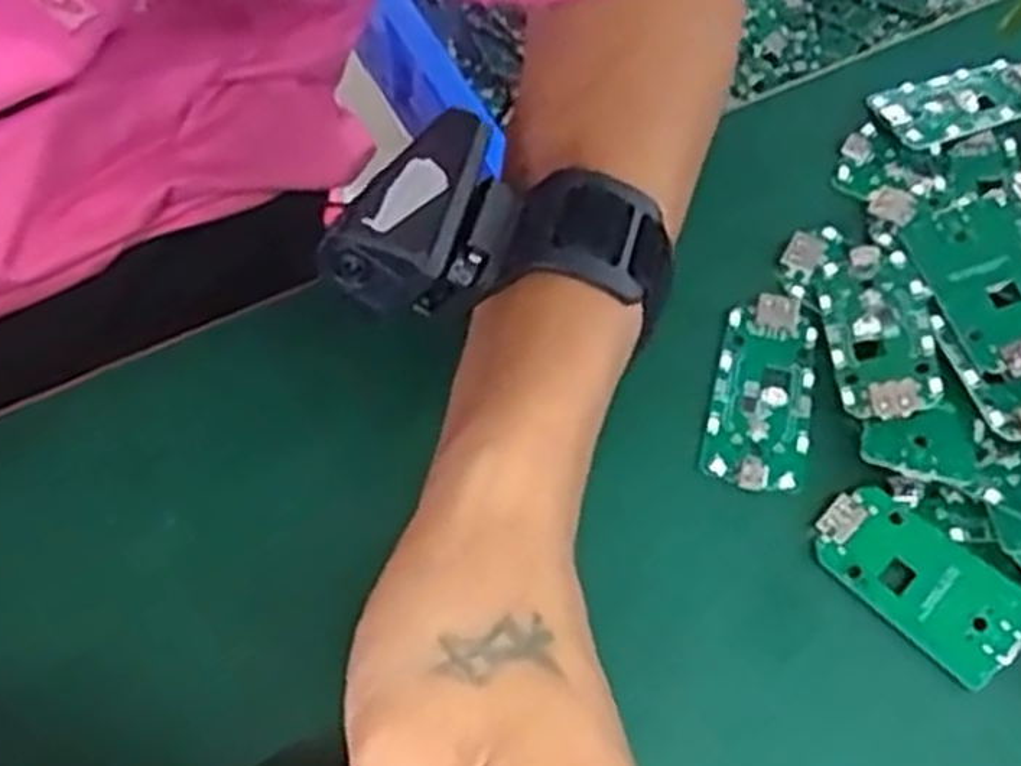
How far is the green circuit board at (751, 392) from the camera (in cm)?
34.8
